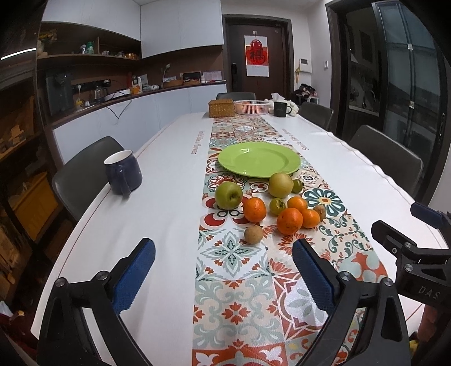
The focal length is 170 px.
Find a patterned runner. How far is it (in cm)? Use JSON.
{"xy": [257, 313], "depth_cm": 15.9}
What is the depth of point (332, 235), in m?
0.237
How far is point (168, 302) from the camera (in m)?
0.174
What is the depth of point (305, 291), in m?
0.172
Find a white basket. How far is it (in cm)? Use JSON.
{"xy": [243, 107], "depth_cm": 102.9}
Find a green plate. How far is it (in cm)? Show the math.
Location: (249, 159)
Opposite edges: (218, 159), (300, 159)
Apparent size = 300 − 218 = 82 px
Physical size ≈ 21.5 cm
Distance = focal length × physical size ÷ apparent size = 170 × 21.5 ÷ 82 = 44.6 cm
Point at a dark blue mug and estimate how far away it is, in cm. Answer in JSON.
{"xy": [124, 176], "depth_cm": 33.2}
